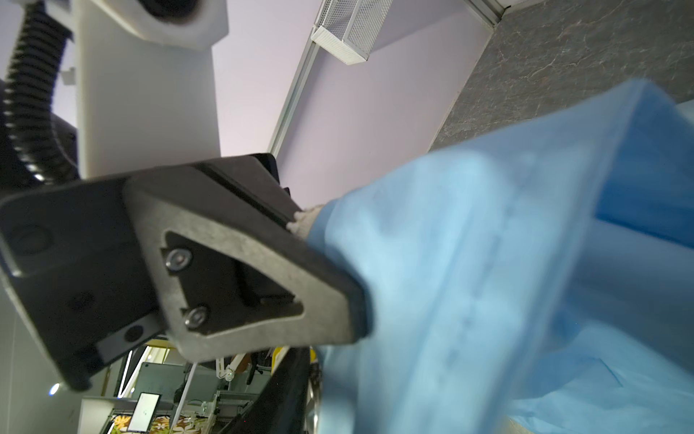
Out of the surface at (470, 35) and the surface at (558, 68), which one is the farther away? surface at (470, 35)
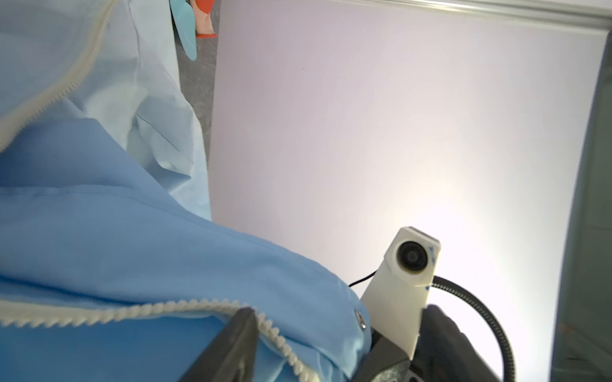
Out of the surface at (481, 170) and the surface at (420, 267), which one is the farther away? surface at (481, 170)
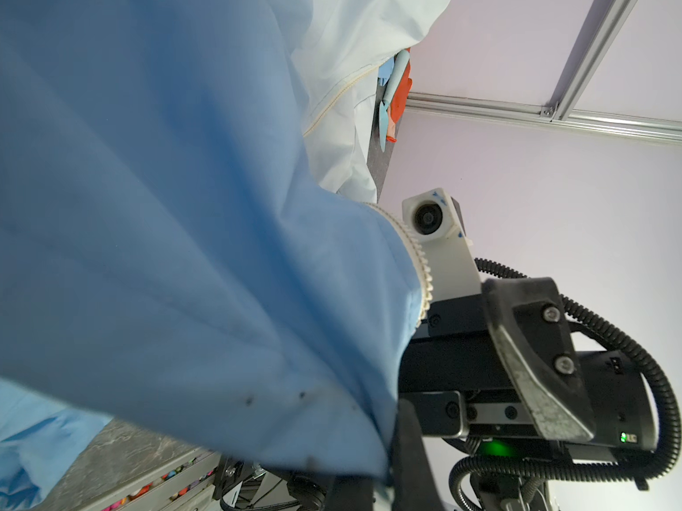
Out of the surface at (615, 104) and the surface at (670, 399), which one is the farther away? surface at (615, 104)
